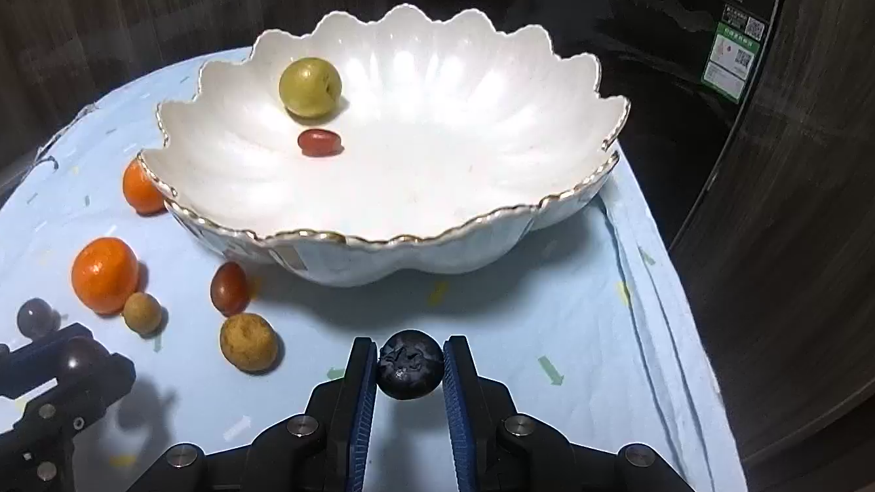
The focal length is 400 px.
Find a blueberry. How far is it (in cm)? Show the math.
Pixel: (411, 357)
Opposite edges: (410, 330), (410, 399)
Apparent size = 399 - 330 = 69 px
Physical size ≈ 2.1 cm
Distance from the camera = focal length * physical size / apparent size = 400 * 2.1 / 69 = 12.2 cm
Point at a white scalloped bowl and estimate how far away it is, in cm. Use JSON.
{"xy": [477, 138], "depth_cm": 27.6}
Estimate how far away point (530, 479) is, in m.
0.06
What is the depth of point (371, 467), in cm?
13.9
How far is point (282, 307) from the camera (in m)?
0.19
